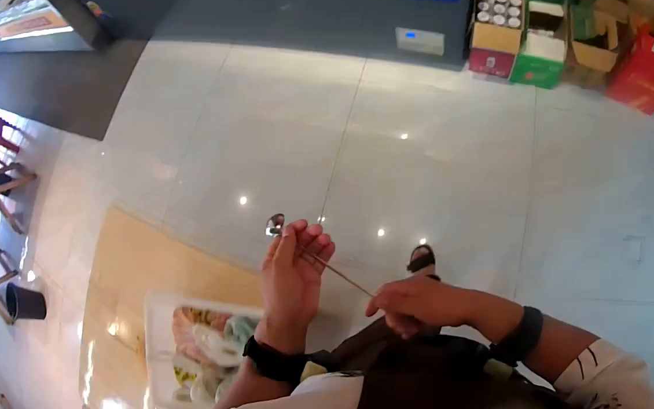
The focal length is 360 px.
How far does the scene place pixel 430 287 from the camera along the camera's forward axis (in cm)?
40.8

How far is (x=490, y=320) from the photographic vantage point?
37.4 cm

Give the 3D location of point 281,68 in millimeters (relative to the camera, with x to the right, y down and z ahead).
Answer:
(-240, -648, 1638)

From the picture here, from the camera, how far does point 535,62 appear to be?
119.9cm

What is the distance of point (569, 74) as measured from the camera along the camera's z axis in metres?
1.19

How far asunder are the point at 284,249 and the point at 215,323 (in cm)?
49.4

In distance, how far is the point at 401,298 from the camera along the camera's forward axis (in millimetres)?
417

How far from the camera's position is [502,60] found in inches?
51.34

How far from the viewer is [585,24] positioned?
39.67 inches

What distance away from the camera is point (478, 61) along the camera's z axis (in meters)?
1.38

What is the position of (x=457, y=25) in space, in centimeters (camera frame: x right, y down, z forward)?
(48.4, -67.6, 116.6)

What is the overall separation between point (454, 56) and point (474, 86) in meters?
0.21

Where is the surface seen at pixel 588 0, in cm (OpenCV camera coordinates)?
(105.1, -81.3, 98.6)

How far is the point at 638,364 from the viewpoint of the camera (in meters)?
0.25
